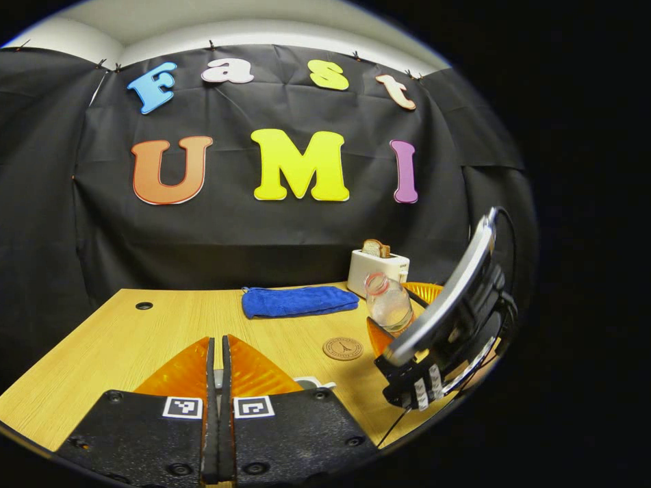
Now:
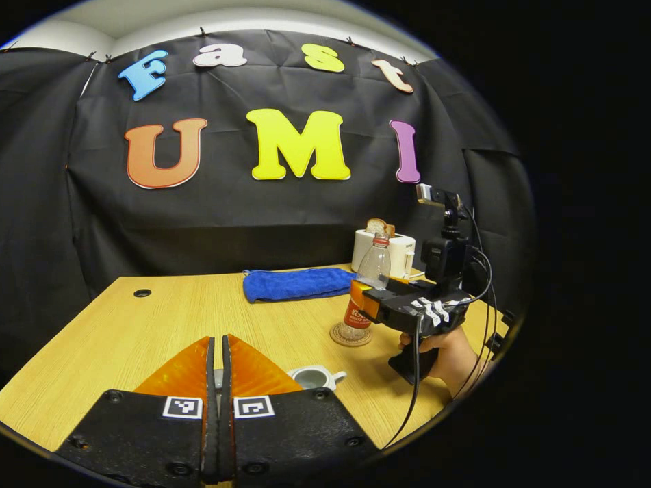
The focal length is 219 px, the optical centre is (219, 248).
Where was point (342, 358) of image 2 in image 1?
[334, 370]
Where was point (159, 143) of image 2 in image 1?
[165, 159]
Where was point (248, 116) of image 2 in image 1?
[253, 135]
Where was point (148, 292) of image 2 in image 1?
[150, 305]
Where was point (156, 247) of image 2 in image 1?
[158, 261]
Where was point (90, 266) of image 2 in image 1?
[92, 277]
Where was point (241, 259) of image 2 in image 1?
[240, 276]
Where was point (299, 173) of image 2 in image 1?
[299, 194]
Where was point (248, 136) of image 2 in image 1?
[251, 156]
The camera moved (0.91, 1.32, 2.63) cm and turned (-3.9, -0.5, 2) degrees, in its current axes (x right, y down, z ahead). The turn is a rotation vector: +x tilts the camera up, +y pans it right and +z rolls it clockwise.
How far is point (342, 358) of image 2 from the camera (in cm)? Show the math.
Match in image 1: (334, 370)
Lens distortion: too large to triangulate
Depth by eye ≈ 28.0 cm
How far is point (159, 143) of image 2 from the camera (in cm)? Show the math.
Match in image 1: (165, 159)
Lens distortion: too large to triangulate
Depth by eye ≈ 66.9 cm
